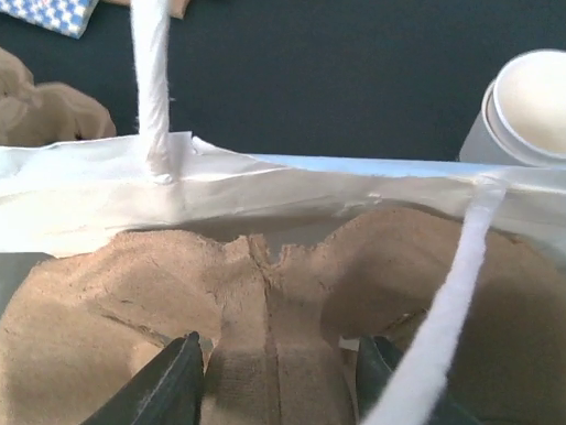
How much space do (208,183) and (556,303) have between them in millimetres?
95

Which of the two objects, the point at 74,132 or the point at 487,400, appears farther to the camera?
the point at 74,132

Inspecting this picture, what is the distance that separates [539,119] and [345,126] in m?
0.175

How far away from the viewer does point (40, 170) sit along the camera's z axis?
0.337 ft

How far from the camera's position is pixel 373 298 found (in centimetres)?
10.3

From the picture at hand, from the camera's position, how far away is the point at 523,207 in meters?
0.107

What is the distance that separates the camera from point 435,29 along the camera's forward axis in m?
0.480

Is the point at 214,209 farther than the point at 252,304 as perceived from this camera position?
Yes

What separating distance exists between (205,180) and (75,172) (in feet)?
0.104

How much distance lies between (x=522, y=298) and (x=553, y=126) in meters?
0.257

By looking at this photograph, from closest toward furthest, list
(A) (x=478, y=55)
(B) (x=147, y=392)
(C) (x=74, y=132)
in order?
(B) (x=147, y=392)
(C) (x=74, y=132)
(A) (x=478, y=55)

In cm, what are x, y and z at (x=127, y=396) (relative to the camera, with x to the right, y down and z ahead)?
(-2.5, 2.9, 6.7)

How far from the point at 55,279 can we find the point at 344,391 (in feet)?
0.289

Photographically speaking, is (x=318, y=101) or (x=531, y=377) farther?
(x=318, y=101)

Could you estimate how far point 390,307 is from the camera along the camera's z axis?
0.354 ft

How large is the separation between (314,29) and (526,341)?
1.452ft

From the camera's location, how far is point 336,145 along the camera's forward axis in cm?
43.3

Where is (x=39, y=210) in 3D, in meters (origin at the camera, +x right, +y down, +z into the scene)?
(-0.064, 0.000, 0.110)

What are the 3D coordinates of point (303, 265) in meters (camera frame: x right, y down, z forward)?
(0.004, 0.011, 0.093)

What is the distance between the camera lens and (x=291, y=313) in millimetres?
88

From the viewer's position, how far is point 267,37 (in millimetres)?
484

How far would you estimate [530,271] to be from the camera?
0.114 metres

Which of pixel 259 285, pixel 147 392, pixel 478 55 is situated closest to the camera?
pixel 147 392
